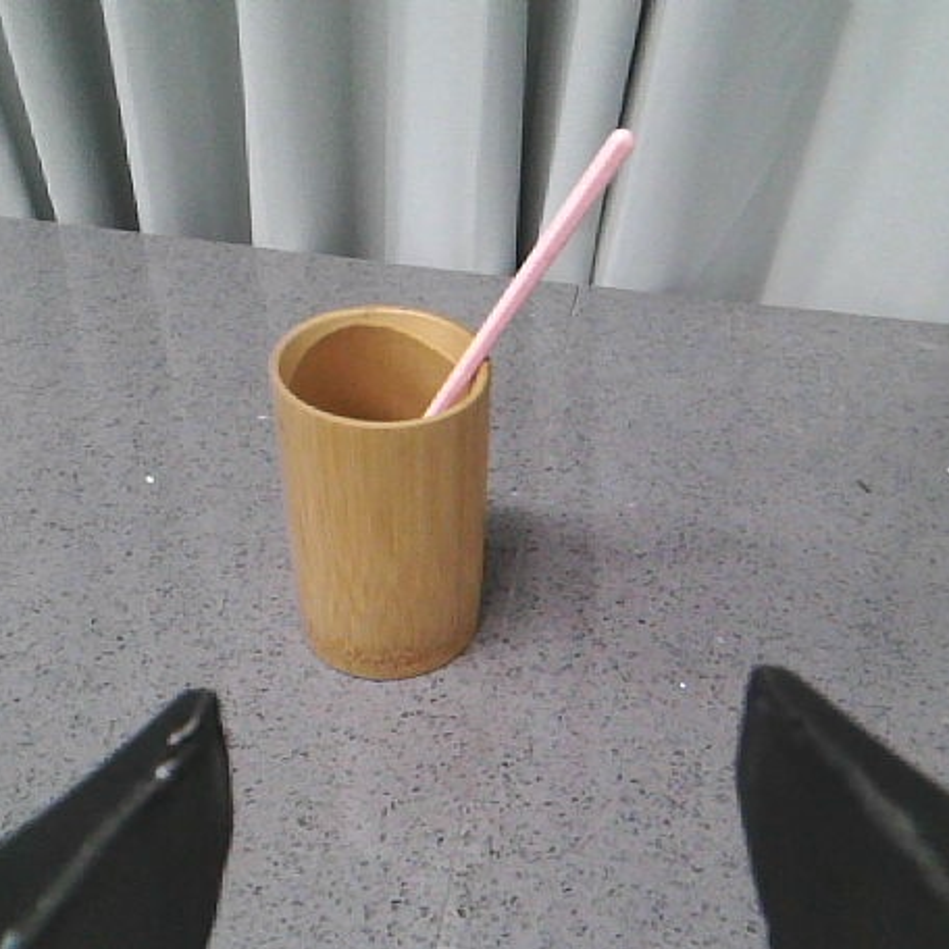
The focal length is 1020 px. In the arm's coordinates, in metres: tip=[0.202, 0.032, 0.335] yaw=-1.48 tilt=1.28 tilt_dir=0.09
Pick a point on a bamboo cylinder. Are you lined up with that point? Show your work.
Bamboo cylinder: pixel (383, 483)
Going straight down, the gripper lands: below the image
Error right in the image ≈ -0.037 m
Error up in the image ≈ 0.201 m
Image right, in the arm's axes = (cos(yaw), sin(yaw)) = (cos(-1.48), sin(-1.48)) = (0.091, -0.996)
Image up, in the arm's axes = (-sin(yaw), cos(yaw)) = (0.996, 0.091)
Move = error right * image right + error up * image up = -0.037 * (0.091, -0.996) + 0.201 * (0.996, 0.091) = (0.197, 0.055) m
Goal = tip + move = (0.202, 0.032) + (0.197, 0.055) = (0.399, 0.087) m
Length of the move = sqrt(0.197^2 + 0.055^2) = 0.205 m
Lined up (within 0.02 m)? 0.205 >= 0.02, so no
